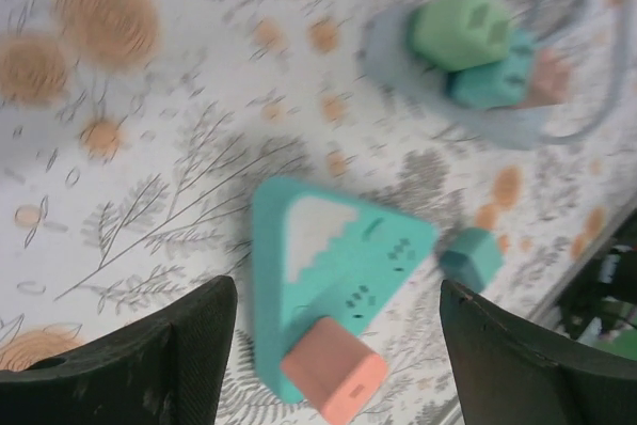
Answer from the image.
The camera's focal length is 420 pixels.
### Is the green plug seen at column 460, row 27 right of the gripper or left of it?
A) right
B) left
A

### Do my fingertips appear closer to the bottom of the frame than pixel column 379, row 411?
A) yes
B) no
B

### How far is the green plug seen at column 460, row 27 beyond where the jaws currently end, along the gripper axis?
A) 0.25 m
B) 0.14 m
B

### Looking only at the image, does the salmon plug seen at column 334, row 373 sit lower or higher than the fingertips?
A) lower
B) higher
A

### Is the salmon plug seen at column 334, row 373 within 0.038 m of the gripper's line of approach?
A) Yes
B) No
B

